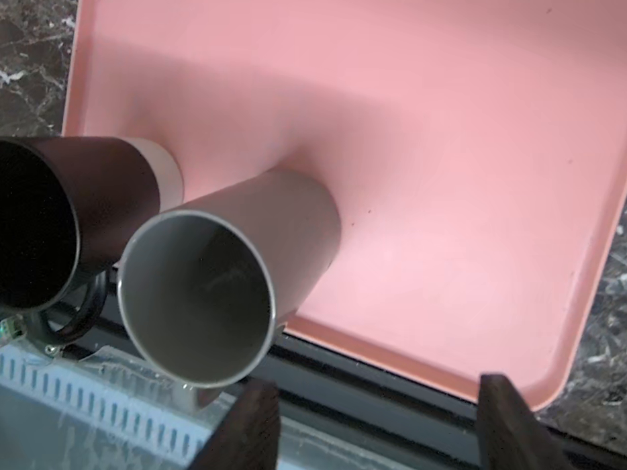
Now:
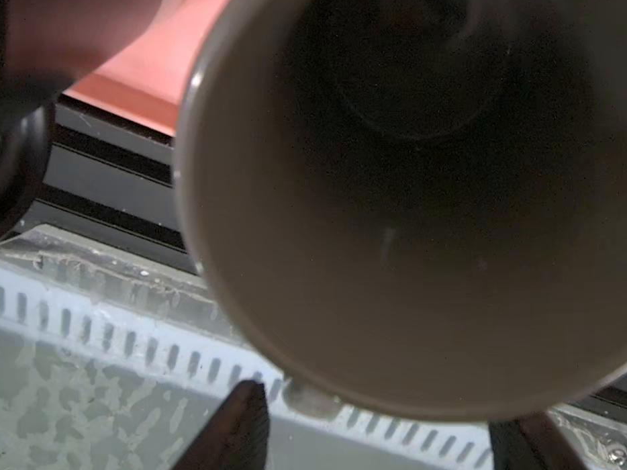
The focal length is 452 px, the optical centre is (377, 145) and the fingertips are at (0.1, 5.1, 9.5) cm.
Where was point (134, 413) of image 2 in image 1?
out of view
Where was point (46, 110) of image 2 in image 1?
[106, 273]
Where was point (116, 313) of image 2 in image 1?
[141, 405]
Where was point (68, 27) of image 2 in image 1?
[114, 236]
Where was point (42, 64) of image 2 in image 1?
[104, 252]
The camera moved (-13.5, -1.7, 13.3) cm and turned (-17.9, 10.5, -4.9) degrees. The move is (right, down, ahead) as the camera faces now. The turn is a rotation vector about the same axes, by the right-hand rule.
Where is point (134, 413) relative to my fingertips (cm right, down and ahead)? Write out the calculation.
Match in image 1: out of view, so can't triangulate
Depth ≈ 24.7 cm
Right of the camera ≈ -13.3 cm
Down from the camera ≈ 13.7 cm
Offset = (right, down, depth) - fingertips = (-13.3, 13.7, 24.7) - (0.1, 5.1, 9.5) = (-13.4, 8.6, 15.2) cm
Would the fingertips close on that exact spot? no
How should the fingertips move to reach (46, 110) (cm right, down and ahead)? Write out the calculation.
Match in image 1: (106, 273)
Lens distortion: small
With the camera's turn undone = (106, 273) rotated by (17.9, -10.5, 4.9) degrees = (-15, 106)
Parallax in x = -15 - 46 = -61 px
Pixels from centre = -15 - 377 = -392 px
Depth = (focal length * move right - pixels from centre * move ahead) / parallax = (452 * (-13.5) - (-392) * 13.3) / (-61) = (-6102 - (-5213.6)) / (-61) = -888.4 / (-61) = 14.6 cm
Right of the camera = (x - centre x) * depth / focal length = (46 - 377) * 14.6 / 452 = -10.7 cm
Down from the camera = (y - centre y) * depth / focal length = (110 - 145) * 14.6 / 452 = -1.1 cm
Offset = (right, down, depth) - fingertips = (-10.7, -1.1, 14.6) - (0.1, 5.1, 9.5) = (-10.8, -6.2, 5.1) cm
Would the fingertips close on that exact spot? no
